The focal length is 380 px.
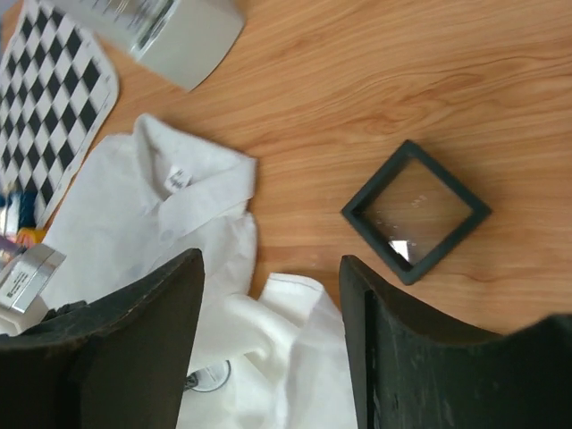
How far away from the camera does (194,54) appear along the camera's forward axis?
13.87 inches

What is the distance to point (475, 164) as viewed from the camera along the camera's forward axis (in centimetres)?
24.4

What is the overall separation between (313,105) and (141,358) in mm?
263

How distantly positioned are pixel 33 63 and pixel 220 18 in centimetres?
44.1

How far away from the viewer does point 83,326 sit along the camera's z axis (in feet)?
0.26

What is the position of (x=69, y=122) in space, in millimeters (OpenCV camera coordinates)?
(-306, -129, 535)

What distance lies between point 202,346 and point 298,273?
0.10 meters

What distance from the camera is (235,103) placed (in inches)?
14.19

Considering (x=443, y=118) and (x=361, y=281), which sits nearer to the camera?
(x=361, y=281)

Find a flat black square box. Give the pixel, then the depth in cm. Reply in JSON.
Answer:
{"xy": [416, 212], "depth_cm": 26.4}

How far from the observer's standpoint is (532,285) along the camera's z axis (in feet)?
0.74

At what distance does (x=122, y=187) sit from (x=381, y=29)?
0.995ft

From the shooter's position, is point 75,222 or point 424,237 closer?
point 424,237

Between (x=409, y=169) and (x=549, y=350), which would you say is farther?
(x=409, y=169)

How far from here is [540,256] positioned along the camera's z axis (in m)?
0.22

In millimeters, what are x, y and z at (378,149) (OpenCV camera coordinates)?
(68, -47, 280)

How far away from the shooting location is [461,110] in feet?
0.82

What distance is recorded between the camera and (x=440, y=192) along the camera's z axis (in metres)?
0.26
